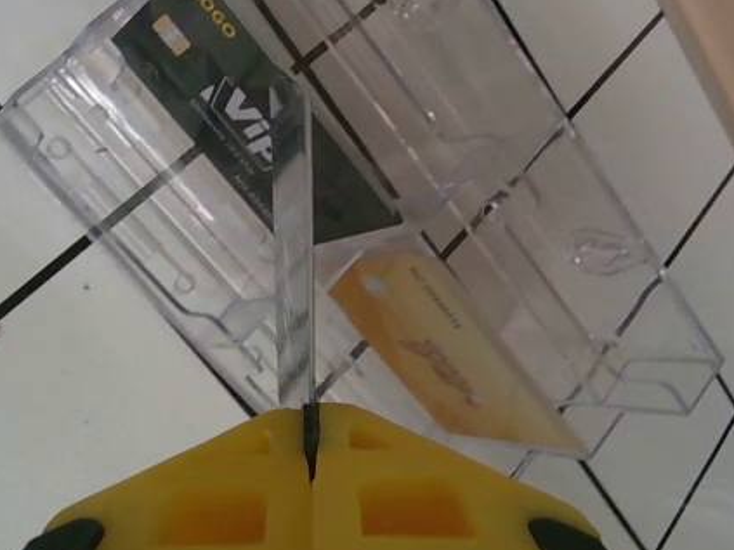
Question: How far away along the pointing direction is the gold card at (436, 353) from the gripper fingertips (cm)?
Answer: Approximately 10.4 centimeters

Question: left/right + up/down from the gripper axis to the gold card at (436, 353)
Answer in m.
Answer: Right: 0.042 meters, down: 0.069 meters

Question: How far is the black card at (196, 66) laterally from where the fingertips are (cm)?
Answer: Left: 3.0 centimeters

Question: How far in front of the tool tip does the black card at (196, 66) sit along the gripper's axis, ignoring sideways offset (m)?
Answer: Approximately 0.117 meters

